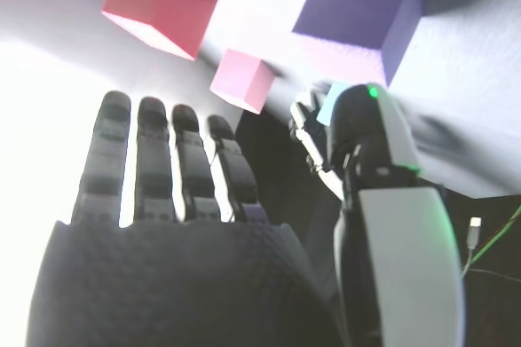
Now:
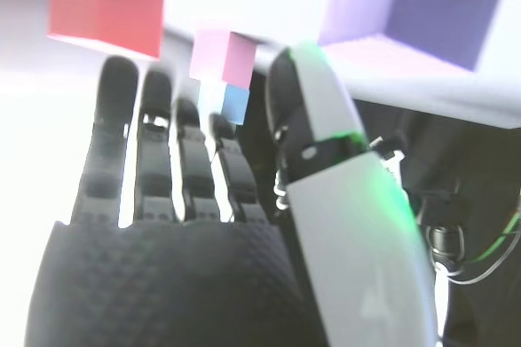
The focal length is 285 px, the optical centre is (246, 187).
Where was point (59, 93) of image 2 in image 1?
[81, 78]
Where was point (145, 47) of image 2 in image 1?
[188, 47]
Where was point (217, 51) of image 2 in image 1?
[242, 74]
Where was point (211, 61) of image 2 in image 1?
[234, 82]
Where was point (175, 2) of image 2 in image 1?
[218, 19]
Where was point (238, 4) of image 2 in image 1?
[278, 32]
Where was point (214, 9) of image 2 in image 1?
[253, 33]
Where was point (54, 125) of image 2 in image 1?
[67, 107]
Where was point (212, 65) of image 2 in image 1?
[234, 85]
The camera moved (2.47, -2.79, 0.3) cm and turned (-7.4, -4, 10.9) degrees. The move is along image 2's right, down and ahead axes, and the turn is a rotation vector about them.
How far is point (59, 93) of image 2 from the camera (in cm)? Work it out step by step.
Match in image 1: (81, 78)
Lens distortion: too large to triangulate
Depth by eye ≈ 37.6 cm
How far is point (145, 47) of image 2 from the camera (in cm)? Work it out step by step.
Match in image 1: (188, 47)
Lens distortion: small
Corrected for the turn = (188, 47) rotated by (7.4, 4, -10.9) degrees = (175, 14)
Parallax in y = 14 − 47 = -33 px
Pixels from centre = 14 − 187 = -173 px
Depth = (focal length × move down − pixels from centre × move ahead) / parallax = (285 × (-2.79) − (-173) × 0.3) / (-33) = (-795.15 − (-51.9)) / (-33) = -743.25 / (-33) = 22.5 cm
